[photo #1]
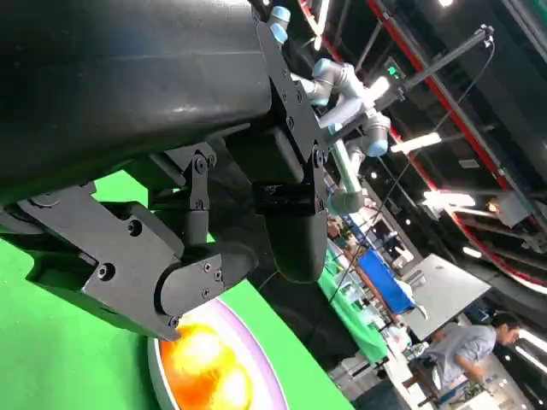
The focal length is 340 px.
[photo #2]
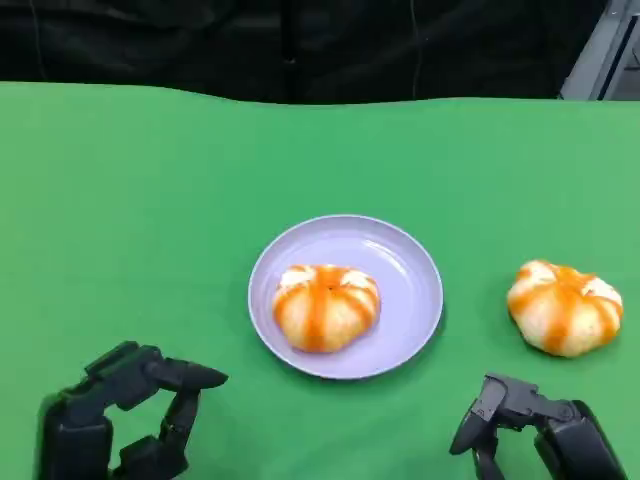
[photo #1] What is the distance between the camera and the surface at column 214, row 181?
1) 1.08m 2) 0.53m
1
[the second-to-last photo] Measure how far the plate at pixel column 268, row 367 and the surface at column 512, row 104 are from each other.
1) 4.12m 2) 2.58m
1
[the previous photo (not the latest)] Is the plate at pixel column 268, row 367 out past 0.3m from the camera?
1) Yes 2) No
1
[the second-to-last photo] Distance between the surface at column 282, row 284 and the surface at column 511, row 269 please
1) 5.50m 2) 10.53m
1
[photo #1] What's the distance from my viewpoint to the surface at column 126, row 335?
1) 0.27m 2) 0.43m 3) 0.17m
1
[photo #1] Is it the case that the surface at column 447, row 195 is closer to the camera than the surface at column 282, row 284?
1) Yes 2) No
2
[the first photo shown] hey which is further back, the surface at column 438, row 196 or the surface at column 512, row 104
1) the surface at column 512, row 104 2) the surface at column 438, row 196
2
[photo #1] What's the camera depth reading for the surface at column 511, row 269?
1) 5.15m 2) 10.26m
1
